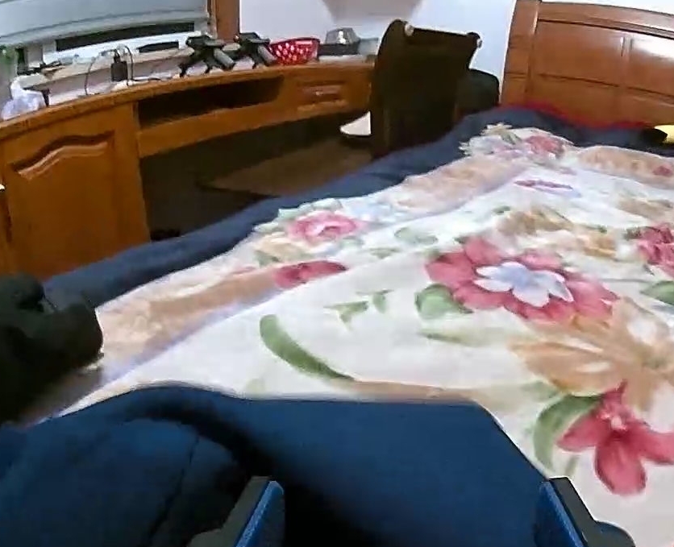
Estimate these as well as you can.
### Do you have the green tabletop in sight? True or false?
false

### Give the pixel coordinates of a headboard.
656,62

